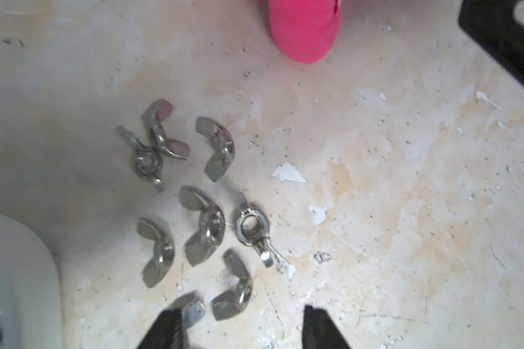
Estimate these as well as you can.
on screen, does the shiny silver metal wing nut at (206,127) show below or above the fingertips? In the image, the shiny silver metal wing nut at (206,127) is above the fingertips.
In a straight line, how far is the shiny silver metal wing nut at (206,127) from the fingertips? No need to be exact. That's about 11 cm.
